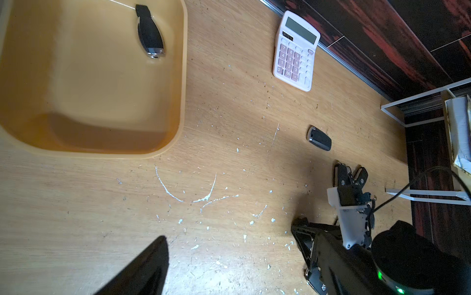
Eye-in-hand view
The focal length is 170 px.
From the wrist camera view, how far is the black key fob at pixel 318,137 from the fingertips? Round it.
around 38 centimetres
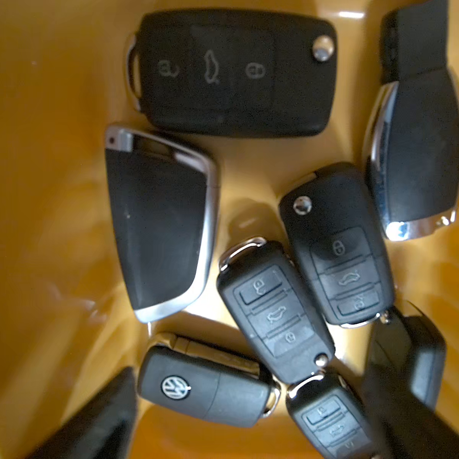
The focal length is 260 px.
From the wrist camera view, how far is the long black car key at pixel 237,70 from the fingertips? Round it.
around 10 centimetres
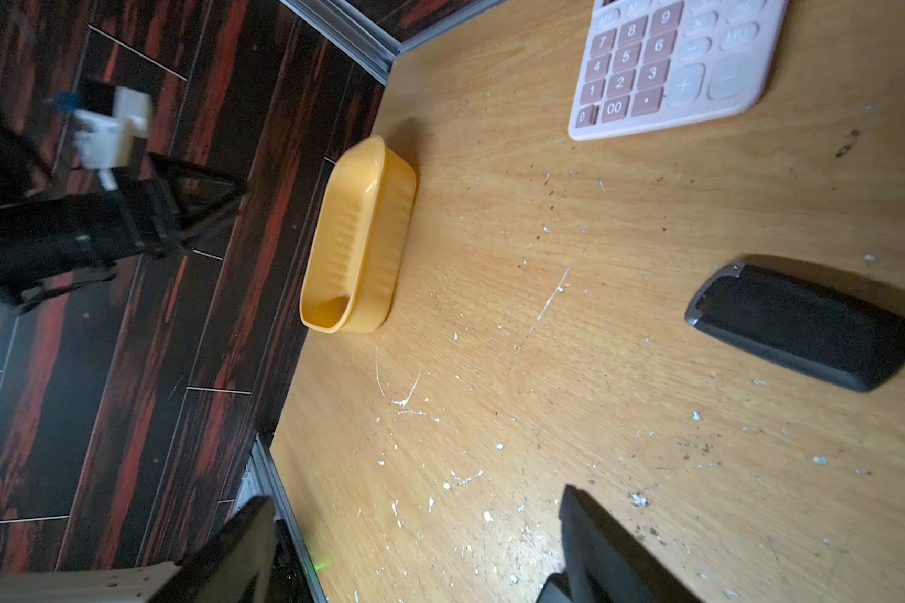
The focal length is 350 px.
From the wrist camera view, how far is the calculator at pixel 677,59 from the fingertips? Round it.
around 30 centimetres
